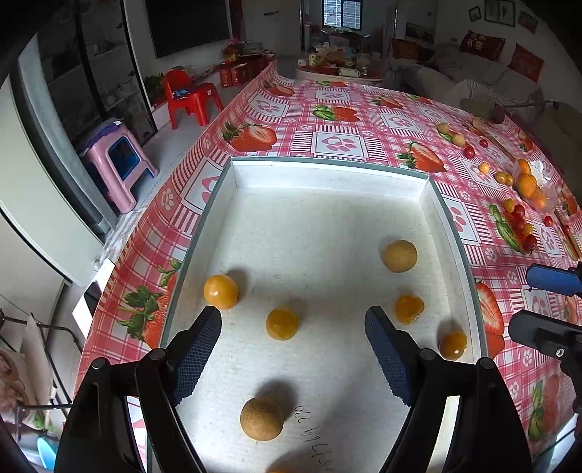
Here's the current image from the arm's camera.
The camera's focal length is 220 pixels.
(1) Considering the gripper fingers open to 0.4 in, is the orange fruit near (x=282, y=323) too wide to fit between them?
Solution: Yep
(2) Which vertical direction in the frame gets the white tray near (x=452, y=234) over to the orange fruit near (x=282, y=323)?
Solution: down
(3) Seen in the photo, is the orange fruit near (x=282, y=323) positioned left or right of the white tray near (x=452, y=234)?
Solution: left
